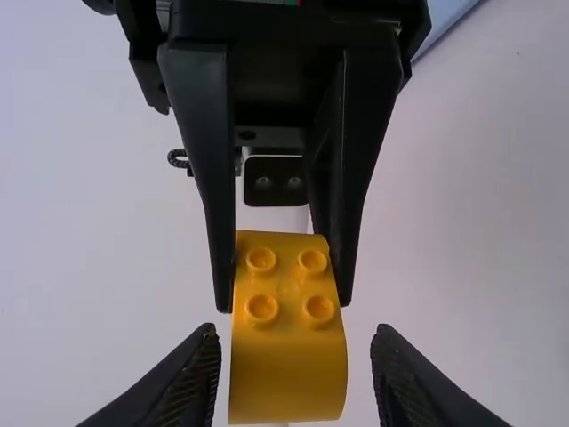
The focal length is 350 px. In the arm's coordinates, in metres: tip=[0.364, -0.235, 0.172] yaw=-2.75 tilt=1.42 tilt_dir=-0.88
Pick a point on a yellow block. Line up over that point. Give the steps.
Yellow block: pixel (289, 377)
Where the gripper would land: (293, 342)
Gap right in the picture ~ -0.002 m
Gap up in the picture ~ -0.008 m
Picture right, in the arm's axes = (cos(yaw), sin(yaw)) = (cos(-2.75), sin(-2.75)) = (-0.924, -0.382)
Picture up, in the arm's axes = (-sin(yaw), cos(yaw)) = (0.382, -0.924)
Move = gap right * picture right + gap up * picture up = -0.002 * (-0.924, -0.382) + (-0.008) * (0.382, -0.924) = (-0.001, 0.008) m
New position = tip + move = (0.364, -0.235) + (-0.001, 0.008) = (0.363, -0.227) m
Distance to move = sqrt((-0.001)**2 + 0.008**2) = 0.008 m
Already lined up (within 0.02 m)? 0.008 < 0.02, so yes
